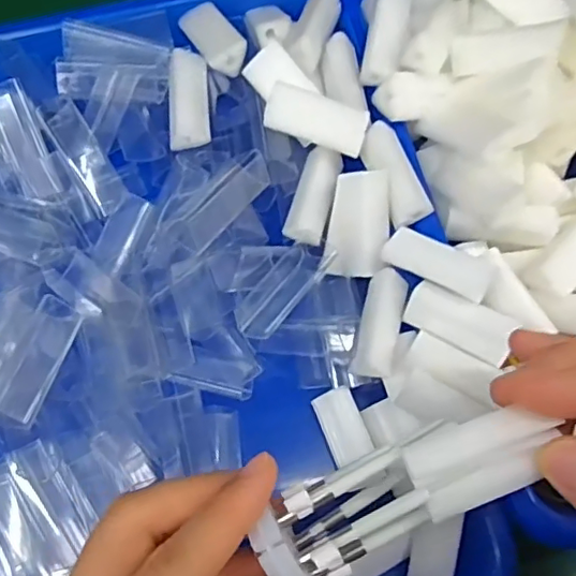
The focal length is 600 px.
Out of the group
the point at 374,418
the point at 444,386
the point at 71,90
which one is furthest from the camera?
the point at 71,90

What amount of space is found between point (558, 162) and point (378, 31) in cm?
10.0

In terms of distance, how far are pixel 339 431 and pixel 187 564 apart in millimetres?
123

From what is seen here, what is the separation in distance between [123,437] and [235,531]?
0.110 metres

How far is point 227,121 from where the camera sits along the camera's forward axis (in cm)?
31.6

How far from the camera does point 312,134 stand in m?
0.283

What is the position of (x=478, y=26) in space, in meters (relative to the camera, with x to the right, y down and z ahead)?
(0.088, -0.120, 0.312)

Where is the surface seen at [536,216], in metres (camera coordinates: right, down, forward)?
(0.107, -0.029, 0.280)

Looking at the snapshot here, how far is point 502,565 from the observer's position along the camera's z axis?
238 mm

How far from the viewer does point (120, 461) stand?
0.255 meters

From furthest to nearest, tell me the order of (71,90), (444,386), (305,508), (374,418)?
(71,90) > (374,418) > (444,386) > (305,508)

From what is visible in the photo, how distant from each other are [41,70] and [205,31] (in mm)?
88

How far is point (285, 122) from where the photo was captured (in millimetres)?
282

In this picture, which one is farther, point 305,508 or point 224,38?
point 224,38

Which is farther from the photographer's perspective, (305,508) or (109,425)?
(109,425)

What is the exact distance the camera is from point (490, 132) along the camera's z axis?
0.271m

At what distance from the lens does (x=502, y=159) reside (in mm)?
273

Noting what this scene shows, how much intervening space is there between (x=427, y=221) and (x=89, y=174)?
0.161 m

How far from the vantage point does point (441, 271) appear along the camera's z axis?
0.264 meters

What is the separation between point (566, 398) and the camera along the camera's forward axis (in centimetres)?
17.0

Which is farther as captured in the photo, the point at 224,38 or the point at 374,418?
the point at 224,38

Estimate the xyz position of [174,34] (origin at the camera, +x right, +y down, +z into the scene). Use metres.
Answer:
(-0.061, -0.131, 0.334)

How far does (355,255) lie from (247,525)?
0.146m
